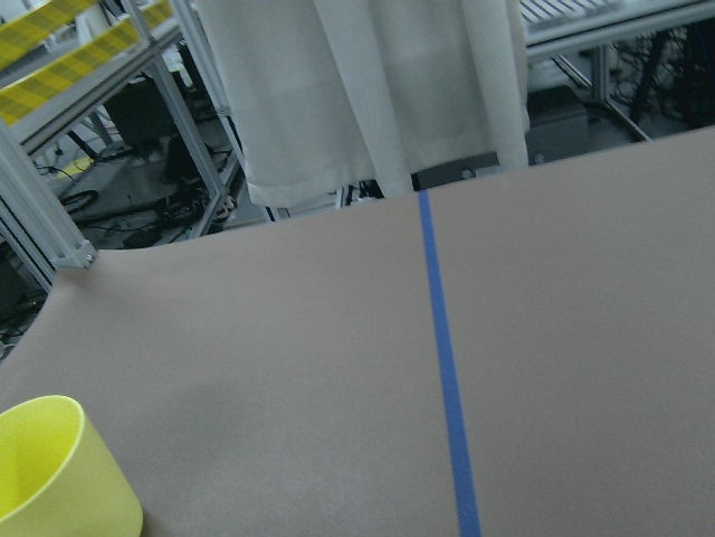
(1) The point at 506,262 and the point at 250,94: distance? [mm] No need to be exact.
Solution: 815mm
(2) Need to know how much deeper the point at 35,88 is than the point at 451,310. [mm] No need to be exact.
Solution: 1113mm
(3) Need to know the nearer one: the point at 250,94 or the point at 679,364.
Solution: The point at 679,364
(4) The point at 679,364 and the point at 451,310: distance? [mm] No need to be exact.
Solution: 147mm
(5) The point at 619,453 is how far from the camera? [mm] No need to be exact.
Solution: 265mm
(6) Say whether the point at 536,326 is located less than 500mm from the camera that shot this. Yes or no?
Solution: Yes
